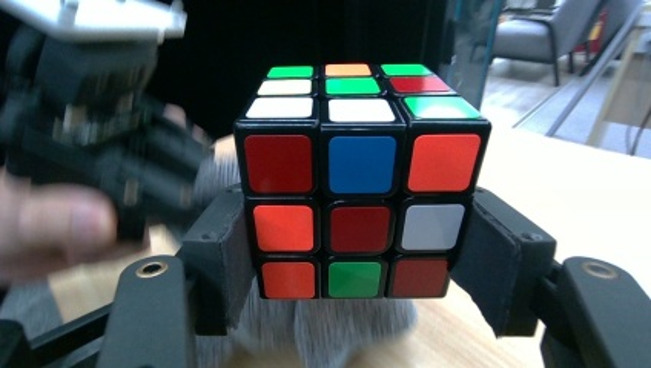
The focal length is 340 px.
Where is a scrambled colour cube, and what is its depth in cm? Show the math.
Position in the image: (361, 184)
Endpoints: (241, 180), (475, 180)
Apparent size = 475 - 241 = 234 px
True size ≈ 5.5 cm
Distance = focal length × true size / apparent size = 340 × 5.5 / 234 = 8.0 cm
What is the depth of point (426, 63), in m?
1.435
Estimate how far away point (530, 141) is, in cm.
49.2
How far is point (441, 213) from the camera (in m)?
0.084
